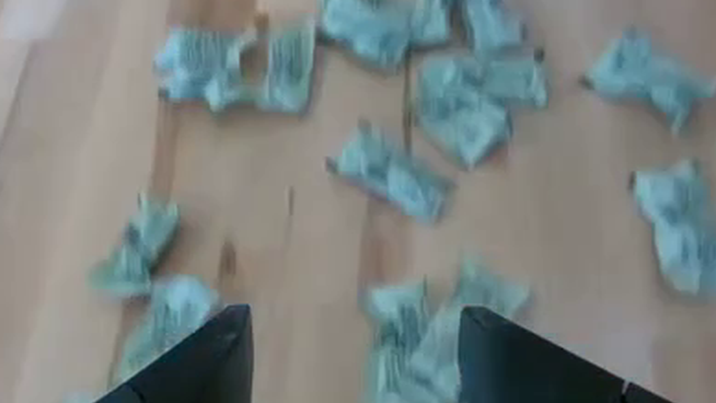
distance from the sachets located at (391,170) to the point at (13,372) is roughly 194 millimetres
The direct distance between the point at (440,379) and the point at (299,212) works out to 101 millimetres.
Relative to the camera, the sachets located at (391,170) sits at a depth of 272 millimetres.
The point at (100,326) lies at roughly 259 millimetres from the camera.
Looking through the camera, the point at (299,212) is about 277 millimetres away.
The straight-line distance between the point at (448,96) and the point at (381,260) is 87 millimetres.
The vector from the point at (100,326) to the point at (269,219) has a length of 91 millimetres.
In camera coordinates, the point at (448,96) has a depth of 291 millimetres.
